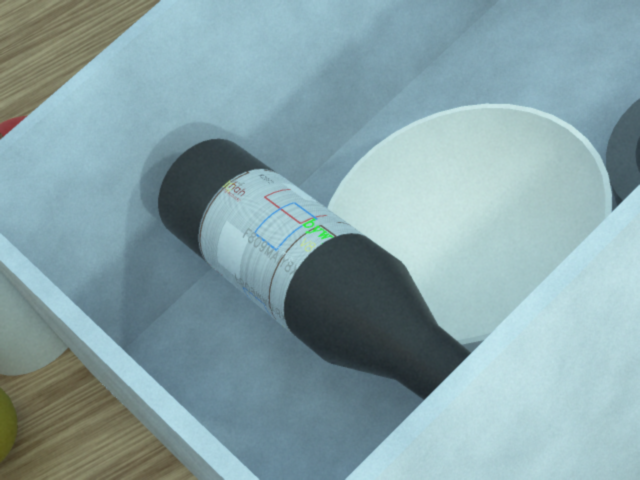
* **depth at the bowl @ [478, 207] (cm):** 79
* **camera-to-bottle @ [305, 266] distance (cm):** 66
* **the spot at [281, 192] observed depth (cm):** 70
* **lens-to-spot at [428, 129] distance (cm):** 78
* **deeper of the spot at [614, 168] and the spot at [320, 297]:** spot at [614, 168]
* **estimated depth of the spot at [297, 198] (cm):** 70
